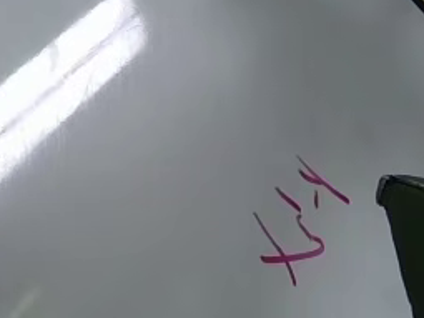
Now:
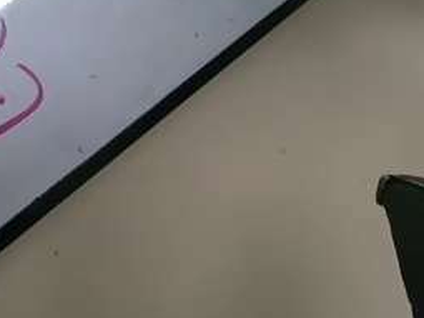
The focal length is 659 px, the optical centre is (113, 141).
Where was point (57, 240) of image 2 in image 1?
out of view
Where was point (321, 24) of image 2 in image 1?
out of view
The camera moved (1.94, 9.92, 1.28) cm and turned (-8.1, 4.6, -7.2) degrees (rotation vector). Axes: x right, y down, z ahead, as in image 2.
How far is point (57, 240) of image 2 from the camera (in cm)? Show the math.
In image 1: out of view, so can't triangulate
Depth by eye ≈ 16.9 cm
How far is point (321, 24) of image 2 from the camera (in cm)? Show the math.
In image 1: out of view, so can't triangulate
Depth by eye ≈ 21.7 cm
